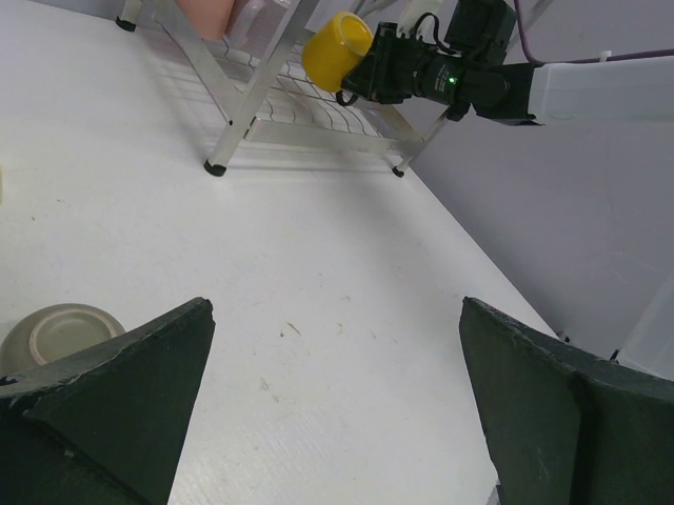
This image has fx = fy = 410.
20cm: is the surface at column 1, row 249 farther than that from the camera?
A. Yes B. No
A
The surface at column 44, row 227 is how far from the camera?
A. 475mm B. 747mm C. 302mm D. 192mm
C
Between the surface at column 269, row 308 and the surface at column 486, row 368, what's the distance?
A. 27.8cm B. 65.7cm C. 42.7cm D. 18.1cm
A
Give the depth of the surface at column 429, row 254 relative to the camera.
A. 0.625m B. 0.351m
A
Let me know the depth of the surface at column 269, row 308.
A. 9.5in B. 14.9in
B
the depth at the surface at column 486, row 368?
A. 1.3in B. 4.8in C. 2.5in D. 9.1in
B
